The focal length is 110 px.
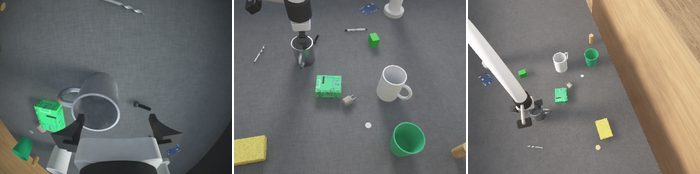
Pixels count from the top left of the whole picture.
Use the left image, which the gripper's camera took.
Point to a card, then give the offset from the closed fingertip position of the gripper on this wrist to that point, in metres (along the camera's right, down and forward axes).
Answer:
[174,150], offset (0.241, 0.221, 0.205)

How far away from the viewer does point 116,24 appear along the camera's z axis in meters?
0.17

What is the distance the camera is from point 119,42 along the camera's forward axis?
18.4cm

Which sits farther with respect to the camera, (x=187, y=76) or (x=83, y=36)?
(x=187, y=76)

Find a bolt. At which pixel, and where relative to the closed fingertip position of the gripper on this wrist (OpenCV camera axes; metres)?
(141, 105), offset (0.054, -0.003, 0.077)

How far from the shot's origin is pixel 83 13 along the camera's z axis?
157mm

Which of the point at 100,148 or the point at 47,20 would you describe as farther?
the point at 47,20

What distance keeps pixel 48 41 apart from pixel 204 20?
1.112 feet

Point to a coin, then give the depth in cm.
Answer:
(31, 132), 29.1 cm

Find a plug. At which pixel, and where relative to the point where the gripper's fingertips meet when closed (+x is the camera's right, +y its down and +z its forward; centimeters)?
[42, 130], offset (-21.9, 8.3, 9.8)

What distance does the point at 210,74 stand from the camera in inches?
8.44

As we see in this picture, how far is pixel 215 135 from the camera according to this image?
1.200 feet

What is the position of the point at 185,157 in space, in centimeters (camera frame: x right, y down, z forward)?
(38.4, 38.8, 42.7)

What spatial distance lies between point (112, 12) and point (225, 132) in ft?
2.49

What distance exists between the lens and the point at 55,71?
0.20m

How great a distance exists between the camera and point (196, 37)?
175 mm

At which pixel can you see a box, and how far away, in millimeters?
(50,115), 214 millimeters

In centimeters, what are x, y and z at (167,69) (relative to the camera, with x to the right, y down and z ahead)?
(10.8, -3.7, 20.8)

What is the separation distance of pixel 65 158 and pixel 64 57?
32.2 centimetres

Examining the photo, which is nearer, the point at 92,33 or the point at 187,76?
the point at 92,33

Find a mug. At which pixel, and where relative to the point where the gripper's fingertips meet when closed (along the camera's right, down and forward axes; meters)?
(93, 105), offset (-0.047, -0.008, 0.061)

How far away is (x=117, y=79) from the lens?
0.708 ft

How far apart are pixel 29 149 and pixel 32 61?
1.191 feet
